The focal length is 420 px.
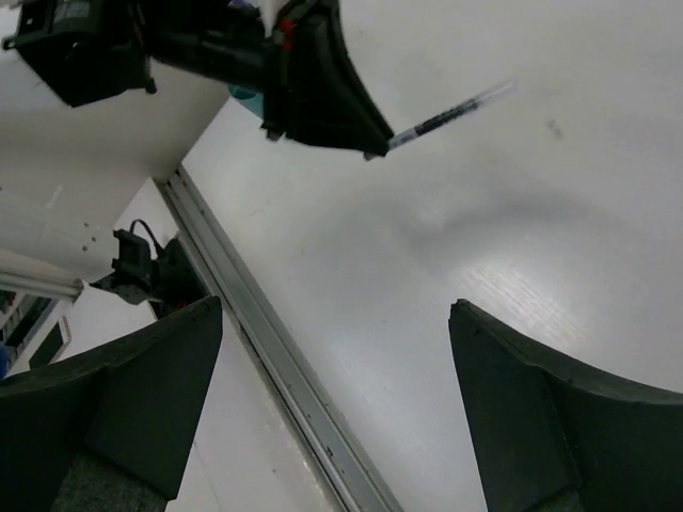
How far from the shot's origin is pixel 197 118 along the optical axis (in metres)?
0.833

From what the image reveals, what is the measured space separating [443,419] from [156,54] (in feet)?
1.348

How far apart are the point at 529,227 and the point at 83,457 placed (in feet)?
1.375

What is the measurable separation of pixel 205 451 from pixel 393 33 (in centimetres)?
64.4

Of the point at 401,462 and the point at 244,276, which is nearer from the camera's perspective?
the point at 401,462

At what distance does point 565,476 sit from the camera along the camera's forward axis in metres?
0.069

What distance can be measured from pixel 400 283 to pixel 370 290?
0.040 meters

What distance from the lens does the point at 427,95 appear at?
0.539 meters

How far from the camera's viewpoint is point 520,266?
414mm

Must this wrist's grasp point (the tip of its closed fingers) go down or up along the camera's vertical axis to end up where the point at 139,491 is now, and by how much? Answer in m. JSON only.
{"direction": "down", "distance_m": 0.034}

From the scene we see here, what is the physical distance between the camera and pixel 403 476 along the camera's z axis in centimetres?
41.5

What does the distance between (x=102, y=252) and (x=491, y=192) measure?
48.1 cm

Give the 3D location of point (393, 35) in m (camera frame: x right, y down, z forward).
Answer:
(0.061, -0.315, 0.604)

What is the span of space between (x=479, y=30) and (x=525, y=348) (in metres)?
0.539

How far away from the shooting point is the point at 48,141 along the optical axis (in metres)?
0.716

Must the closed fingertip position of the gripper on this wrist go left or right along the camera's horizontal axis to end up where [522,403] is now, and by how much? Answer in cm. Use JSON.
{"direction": "right", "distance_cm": 4.1}

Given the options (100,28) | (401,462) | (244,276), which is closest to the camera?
(100,28)

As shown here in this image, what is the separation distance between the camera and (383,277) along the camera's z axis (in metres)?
0.495

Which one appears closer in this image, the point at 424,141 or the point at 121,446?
the point at 121,446

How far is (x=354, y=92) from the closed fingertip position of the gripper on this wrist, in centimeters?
23.4

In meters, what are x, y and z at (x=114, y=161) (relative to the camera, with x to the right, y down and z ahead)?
(-0.453, -0.175, 0.797)

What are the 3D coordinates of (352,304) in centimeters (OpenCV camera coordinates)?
(0.2, 6.2, 50.8)

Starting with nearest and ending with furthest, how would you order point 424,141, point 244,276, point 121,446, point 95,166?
point 121,446 < point 424,141 < point 244,276 < point 95,166

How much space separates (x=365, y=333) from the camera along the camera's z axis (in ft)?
1.596

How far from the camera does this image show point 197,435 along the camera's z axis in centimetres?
57.8

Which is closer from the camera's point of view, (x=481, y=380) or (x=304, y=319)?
(x=481, y=380)

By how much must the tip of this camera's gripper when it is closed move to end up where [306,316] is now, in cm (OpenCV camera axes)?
(-5.1, 6.2, 39.1)
